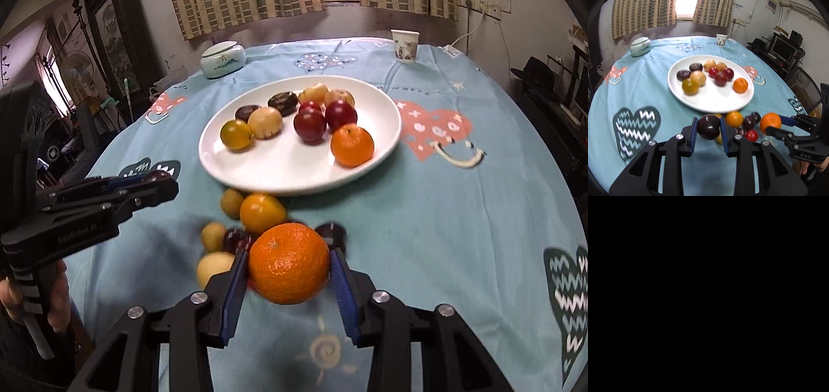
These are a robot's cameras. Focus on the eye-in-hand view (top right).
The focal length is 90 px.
Prompt: Tell me the distance from the camera to the dark purple plum at pixel (708, 127).
Response: about 0.104 m

Prompt: Could you check if the white oval plate at pixel (711, 102) is closer to the camera than 0.4 m? (yes/no)
Response: yes

Prompt: How far away from the viewer does the lidded ceramic jar at pixel (640, 46) sit?
Response: about 0.331 m

Prompt: Say how far the dark purple plum at pixel (708, 127) is from the white oval plate at pixel (711, 102).
Response: about 0.125 m

Prompt: Tell me how far it is between the teal patterned tablecloth at pixel (645, 84) and the lidded ceramic jar at pixel (640, 46).
Response: about 0.281 m

